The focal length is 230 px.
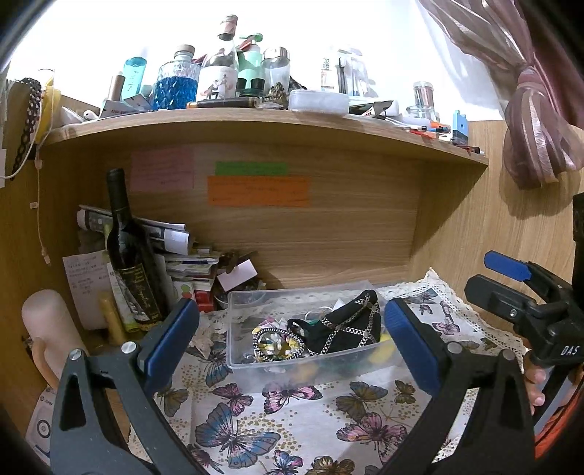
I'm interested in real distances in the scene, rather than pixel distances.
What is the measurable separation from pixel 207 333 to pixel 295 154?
371 millimetres

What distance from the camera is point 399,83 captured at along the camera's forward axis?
41.5 centimetres

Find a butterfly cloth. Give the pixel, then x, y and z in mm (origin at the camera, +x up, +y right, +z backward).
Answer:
(277,424), at (-225, -16, -198)

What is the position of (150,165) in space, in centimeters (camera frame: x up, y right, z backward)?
(14.4, -28.7, -37.4)

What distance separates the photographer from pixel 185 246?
0.324 metres

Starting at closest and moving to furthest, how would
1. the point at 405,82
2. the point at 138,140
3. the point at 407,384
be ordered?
the point at 407,384, the point at 138,140, the point at 405,82

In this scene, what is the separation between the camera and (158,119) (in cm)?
18.4

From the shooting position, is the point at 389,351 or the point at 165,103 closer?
the point at 165,103

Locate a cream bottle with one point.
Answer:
(51, 336)

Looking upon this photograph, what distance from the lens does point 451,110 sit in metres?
0.368

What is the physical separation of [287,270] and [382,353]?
0.963ft

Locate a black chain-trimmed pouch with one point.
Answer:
[343,329]

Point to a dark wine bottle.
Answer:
(133, 256)

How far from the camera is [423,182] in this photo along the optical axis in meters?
0.508

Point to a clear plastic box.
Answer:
(292, 362)

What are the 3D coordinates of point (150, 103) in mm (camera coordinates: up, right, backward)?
(171, -182, -209)

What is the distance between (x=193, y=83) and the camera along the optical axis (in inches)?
8.43

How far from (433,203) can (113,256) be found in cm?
65.7

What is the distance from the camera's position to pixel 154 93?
0.663 feet

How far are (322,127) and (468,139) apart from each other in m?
0.375

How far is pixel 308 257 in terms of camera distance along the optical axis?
512 mm

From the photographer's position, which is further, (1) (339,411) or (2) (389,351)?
(2) (389,351)
